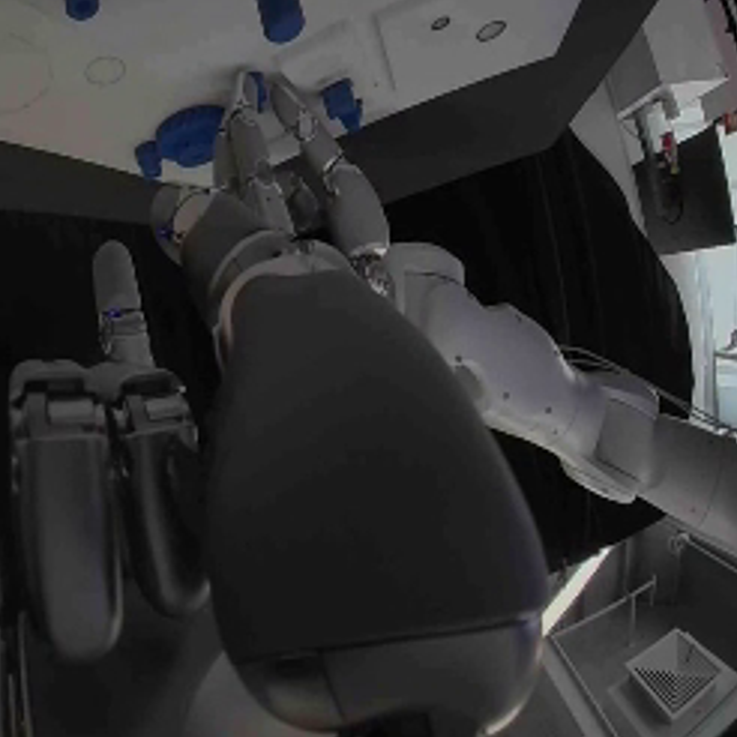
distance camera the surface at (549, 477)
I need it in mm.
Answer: It's 1408mm away.
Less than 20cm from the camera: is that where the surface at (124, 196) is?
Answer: no
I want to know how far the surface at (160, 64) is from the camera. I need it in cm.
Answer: Estimated at 17.5cm.
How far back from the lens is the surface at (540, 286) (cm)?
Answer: Roughly 138.9cm.
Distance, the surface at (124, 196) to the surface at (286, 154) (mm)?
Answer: Around 167mm, point to point.
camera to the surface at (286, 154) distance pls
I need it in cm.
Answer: Estimated at 36.6cm.
